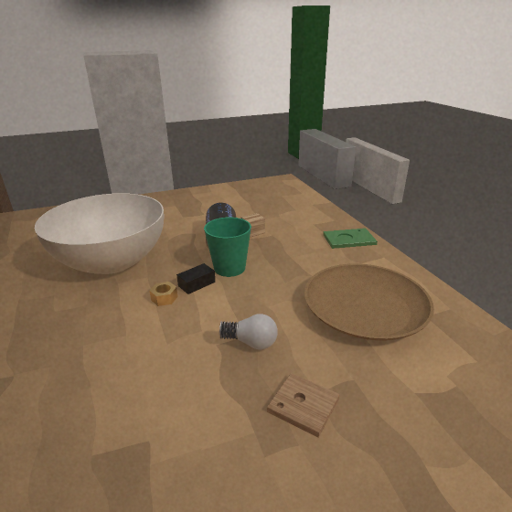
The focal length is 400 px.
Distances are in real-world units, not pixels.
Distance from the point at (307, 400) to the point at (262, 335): 10 centimeters
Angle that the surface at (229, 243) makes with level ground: 82 degrees
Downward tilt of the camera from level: 30 degrees
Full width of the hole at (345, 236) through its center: 3 centimeters
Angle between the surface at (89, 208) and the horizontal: 76 degrees
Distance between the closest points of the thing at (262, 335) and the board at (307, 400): 5 centimeters
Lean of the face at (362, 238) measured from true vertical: 88 degrees
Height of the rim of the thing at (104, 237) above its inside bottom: 10 centimeters
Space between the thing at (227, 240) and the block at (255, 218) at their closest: 9 centimeters
